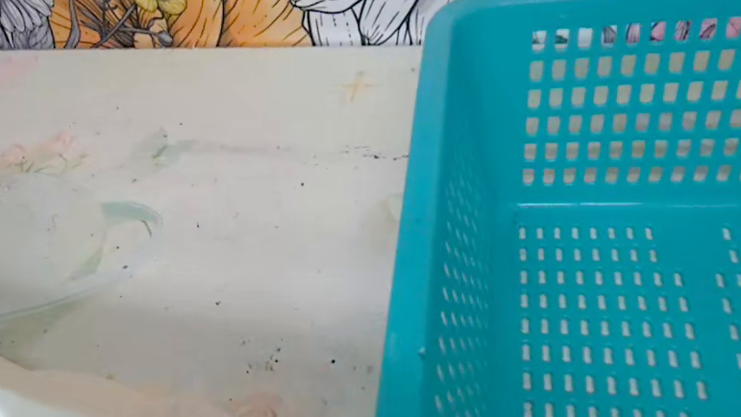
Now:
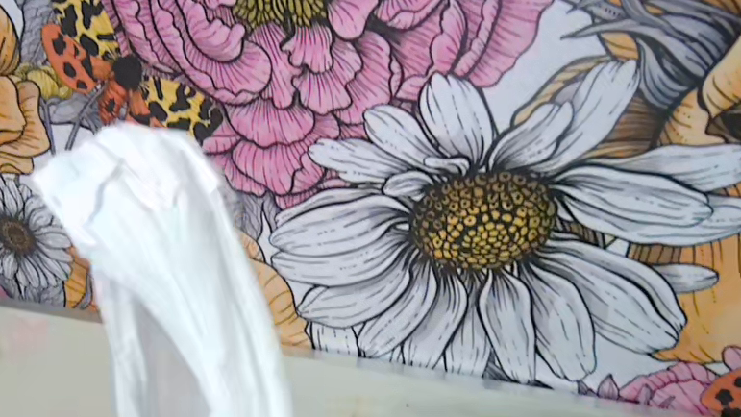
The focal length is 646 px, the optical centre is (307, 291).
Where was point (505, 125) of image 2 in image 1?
out of view
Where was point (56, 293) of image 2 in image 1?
[43, 34]
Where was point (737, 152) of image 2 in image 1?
out of view
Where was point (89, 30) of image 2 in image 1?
out of view
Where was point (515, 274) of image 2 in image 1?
out of view
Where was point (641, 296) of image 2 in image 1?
out of view
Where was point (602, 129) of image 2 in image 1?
out of view
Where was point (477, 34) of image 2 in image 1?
out of view
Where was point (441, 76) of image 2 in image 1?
out of view
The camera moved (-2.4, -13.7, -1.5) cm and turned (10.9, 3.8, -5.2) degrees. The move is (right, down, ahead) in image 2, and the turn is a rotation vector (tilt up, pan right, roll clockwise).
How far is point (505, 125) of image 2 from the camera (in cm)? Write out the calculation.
Match in image 1: out of view, so can't triangulate
Depth: about 43.0 cm
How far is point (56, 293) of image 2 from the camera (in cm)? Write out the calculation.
Match in image 1: (43, 34)
Lens distortion: small, but non-square pixels can throw off triangulation
Depth: about 65.6 cm
